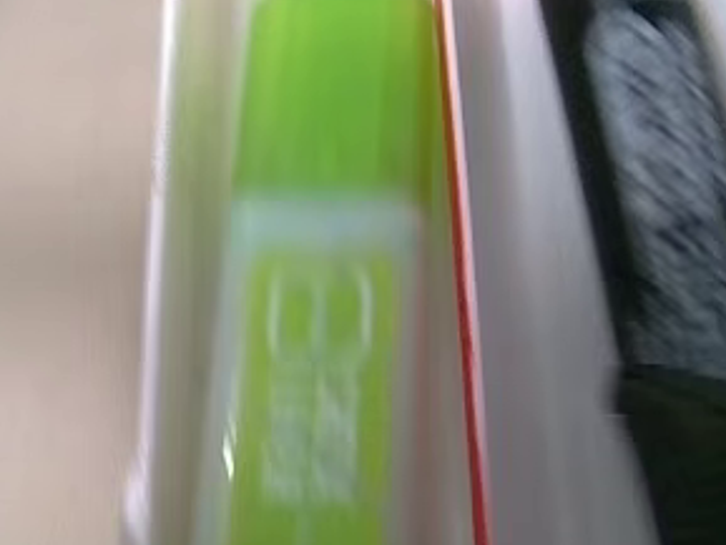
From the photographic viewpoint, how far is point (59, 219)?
0.144 m

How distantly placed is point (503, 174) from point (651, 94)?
2.4 cm

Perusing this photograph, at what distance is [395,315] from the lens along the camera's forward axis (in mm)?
118

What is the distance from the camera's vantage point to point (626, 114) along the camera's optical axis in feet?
0.421

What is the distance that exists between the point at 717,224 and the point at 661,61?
23mm

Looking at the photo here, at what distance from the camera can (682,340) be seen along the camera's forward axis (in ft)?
0.383

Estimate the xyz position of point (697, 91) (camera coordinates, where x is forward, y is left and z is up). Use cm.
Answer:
(12.9, -4.0, 2.2)

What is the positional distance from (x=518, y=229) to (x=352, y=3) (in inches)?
1.50

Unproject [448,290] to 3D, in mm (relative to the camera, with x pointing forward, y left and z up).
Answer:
(133, -11, -2)

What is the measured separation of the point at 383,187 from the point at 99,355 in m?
0.045

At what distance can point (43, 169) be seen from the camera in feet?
0.486

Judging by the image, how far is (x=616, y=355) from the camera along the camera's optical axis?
5.20 inches

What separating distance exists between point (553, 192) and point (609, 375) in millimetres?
28

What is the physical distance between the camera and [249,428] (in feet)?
0.369

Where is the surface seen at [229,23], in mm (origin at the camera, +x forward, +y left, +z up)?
(151, 20, 38)

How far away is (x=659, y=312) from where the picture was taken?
11.9 centimetres

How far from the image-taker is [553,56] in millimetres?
140

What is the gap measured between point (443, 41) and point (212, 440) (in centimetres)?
6.2
